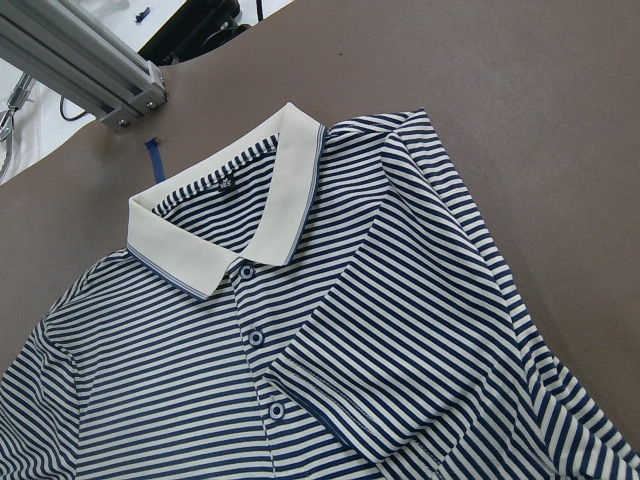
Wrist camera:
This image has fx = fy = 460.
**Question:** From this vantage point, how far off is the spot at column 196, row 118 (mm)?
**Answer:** Roughly 410mm from the viewpoint.

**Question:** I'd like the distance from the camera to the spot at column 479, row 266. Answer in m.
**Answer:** Looks like 0.27m.

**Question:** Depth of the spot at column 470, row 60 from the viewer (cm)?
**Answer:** 33cm or so.

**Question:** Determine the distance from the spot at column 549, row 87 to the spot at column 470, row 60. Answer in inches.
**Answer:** About 2in apart.

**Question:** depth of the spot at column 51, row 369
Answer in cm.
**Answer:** It's roughly 38cm from the lens.

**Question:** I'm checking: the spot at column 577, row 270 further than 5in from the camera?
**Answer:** Yep.

